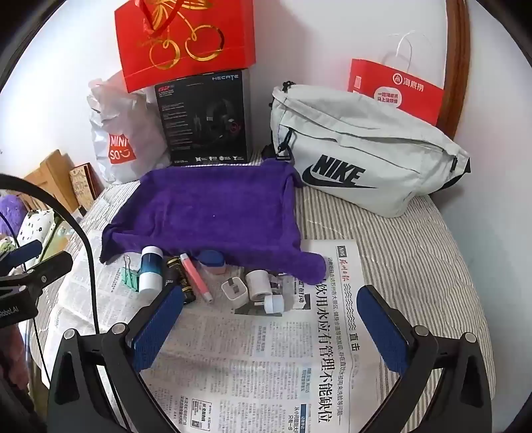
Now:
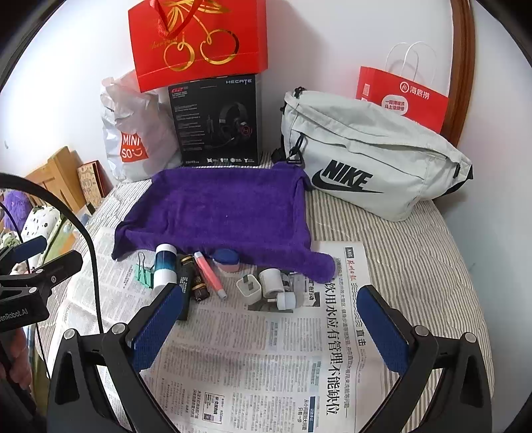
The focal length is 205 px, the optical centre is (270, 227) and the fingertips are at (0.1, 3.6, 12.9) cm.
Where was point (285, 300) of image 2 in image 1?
[273, 303]
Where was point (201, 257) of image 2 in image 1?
[187, 259]
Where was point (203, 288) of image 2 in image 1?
[189, 292]
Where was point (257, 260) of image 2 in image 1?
[244, 261]
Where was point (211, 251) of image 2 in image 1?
[197, 253]
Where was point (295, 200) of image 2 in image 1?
[284, 198]
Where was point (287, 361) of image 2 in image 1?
[275, 368]
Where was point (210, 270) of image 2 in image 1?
[196, 272]
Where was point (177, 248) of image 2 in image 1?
[163, 250]
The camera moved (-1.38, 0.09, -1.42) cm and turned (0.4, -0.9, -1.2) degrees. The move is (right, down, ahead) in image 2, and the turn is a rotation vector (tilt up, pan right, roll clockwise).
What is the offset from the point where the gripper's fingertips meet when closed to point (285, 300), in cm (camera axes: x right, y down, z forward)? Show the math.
Same point in image 1: (273, 303)
Lens distortion: too large to triangulate
Depth ≈ 24.6 cm
Right of the camera ≈ 1.9 cm
Down from the camera ≈ 9.2 cm
Offset = (right, down, depth) − fingertips = (1.9, 9.2, 24.6) − (0.1, 3.6, 12.9) = (1.8, 5.6, 11.7) cm
Between the fingers? no
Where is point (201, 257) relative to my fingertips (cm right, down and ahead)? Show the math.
Same point in image 1: (187, 259)
Lens distortion: too large to triangulate
Depth ≈ 29.2 cm
Right of the camera ≈ -10.3 cm
Down from the camera ≈ 4.6 cm
Offset = (right, down, depth) − fingertips = (-10.3, 4.6, 29.2) − (0.1, 3.6, 12.9) = (-10.4, 1.0, 16.3) cm
Between the fingers? no
